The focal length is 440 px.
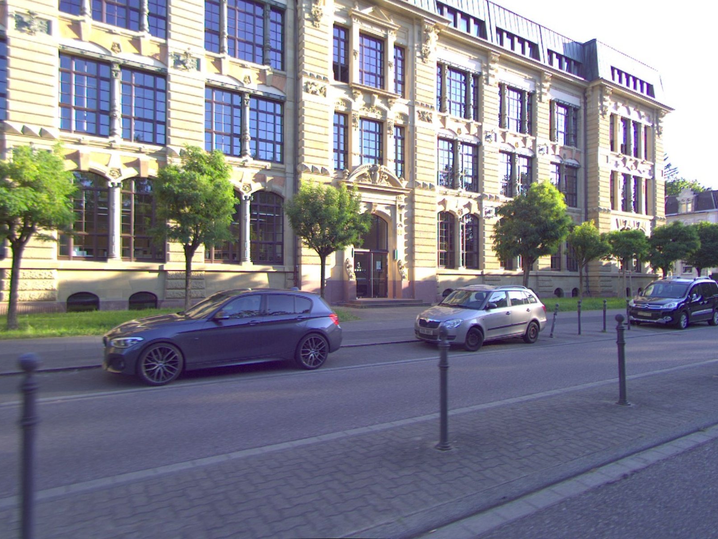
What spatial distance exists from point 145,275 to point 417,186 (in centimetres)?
1544

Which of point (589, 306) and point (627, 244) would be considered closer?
point (589, 306)

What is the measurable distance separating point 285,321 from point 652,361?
22.5 feet

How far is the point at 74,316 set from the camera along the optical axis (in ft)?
43.2

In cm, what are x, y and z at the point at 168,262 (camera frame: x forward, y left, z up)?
(1885, 826, 31)

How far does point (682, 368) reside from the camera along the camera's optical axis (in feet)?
24.3

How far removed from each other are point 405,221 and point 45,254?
17.6 metres

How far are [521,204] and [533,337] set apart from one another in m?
11.3

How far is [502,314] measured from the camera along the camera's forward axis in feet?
37.8

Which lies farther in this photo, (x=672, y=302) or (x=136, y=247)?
(x=136, y=247)

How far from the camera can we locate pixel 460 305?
36.1 feet

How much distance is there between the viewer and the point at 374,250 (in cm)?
2524

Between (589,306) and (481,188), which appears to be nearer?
(589,306)

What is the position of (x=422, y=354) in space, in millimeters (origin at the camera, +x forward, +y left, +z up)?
(9591, -1372, -1770)

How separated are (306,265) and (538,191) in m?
11.8

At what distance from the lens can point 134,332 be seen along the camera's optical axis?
668 centimetres

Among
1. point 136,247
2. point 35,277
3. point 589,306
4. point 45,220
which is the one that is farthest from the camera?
point 589,306

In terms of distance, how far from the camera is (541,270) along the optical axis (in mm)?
33167

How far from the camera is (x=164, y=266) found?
61.9ft

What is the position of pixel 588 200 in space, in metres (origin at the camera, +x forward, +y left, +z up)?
(35.91, -18.18, 5.31)

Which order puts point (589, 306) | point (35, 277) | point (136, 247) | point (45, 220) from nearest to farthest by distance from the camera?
point (45, 220) < point (35, 277) < point (136, 247) < point (589, 306)

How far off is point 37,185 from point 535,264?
30.3 metres

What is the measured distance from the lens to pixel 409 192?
26.0 m
